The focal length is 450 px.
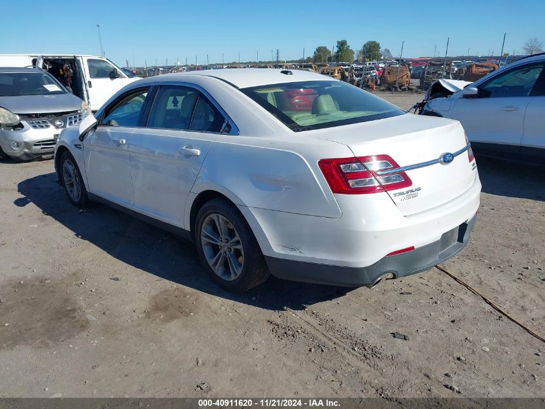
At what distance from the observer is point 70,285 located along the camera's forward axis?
382 cm

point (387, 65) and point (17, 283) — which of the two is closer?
point (17, 283)

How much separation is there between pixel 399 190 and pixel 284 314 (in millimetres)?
1244

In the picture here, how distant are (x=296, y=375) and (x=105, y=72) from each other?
39.5 ft

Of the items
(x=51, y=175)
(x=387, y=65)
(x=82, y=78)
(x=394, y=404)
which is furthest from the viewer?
(x=387, y=65)

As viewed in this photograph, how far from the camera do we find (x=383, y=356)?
278cm

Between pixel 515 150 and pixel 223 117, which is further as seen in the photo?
pixel 515 150

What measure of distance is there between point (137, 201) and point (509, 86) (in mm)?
5392

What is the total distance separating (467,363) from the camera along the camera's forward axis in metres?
2.69

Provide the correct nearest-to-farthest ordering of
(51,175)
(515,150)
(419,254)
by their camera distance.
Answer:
(419,254), (515,150), (51,175)

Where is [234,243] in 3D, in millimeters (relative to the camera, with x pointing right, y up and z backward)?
(-290, -292, -3410)

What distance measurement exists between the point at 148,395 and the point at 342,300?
1.58 metres

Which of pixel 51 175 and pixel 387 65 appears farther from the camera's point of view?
pixel 387 65

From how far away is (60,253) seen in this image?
446 centimetres

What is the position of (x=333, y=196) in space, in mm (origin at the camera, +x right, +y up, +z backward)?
(366, 46, -2713)

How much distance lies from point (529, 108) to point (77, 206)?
19.8 ft

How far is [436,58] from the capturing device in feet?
146

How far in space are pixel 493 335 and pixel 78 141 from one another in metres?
4.56

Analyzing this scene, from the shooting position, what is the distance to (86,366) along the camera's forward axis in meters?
2.79

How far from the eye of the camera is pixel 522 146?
6.17 meters

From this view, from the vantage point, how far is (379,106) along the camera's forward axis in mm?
3809

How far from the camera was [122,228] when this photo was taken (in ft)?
16.6

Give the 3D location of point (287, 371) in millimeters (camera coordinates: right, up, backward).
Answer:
(86, -991, -2680)
